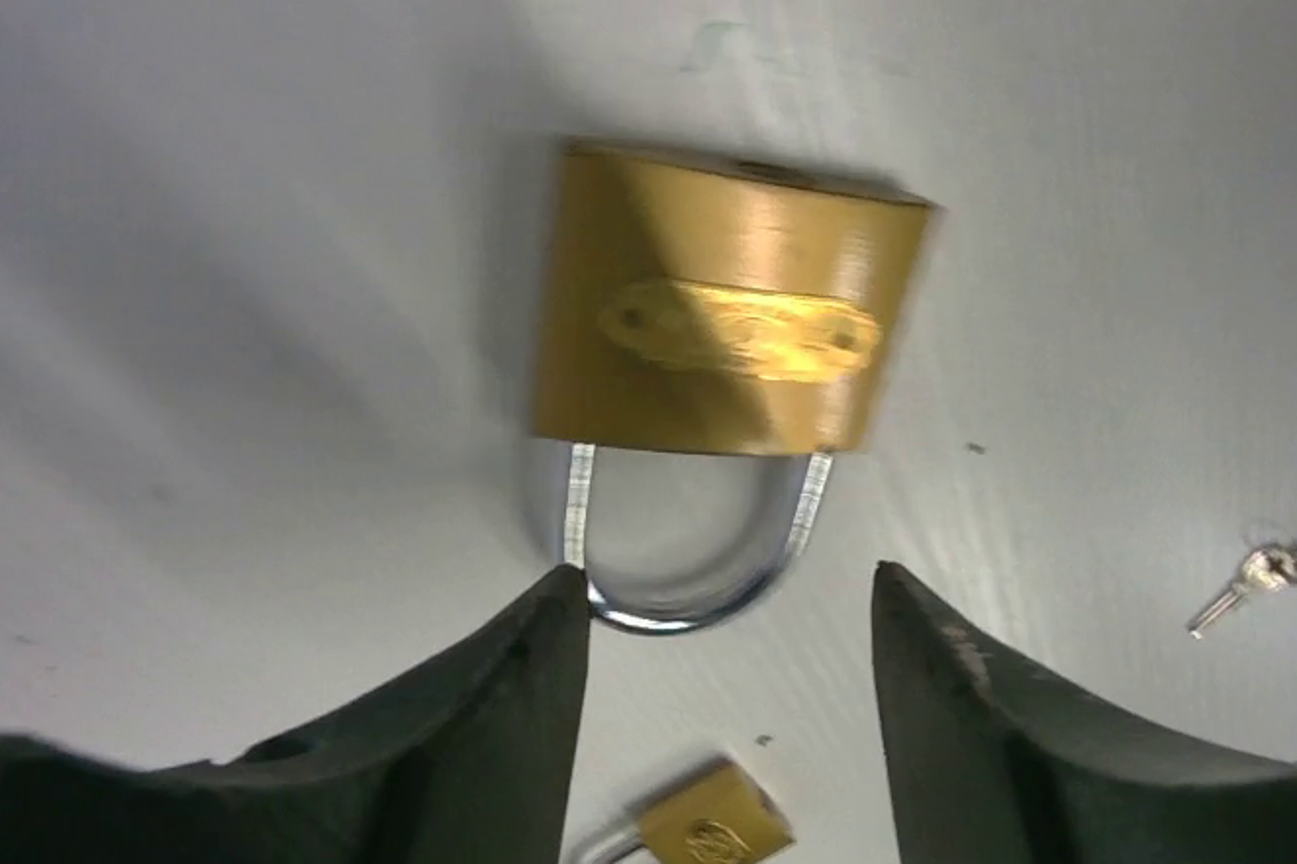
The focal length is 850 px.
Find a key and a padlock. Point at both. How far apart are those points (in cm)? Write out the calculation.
Key: at (1260, 578), depth: about 24.6 cm
Padlock: at (712, 831), depth: about 22.8 cm
Difference across the image: about 17.3 cm
Depth difference = 24.6 - 22.8 = 1.8 cm
Total distance = sqrt(difference across the image^2 + depth difference^2) = sqrt(17.3^2 + 1.8^2) = 17.4 cm
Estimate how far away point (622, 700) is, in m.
0.207
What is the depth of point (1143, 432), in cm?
20.5
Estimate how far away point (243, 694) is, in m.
0.180
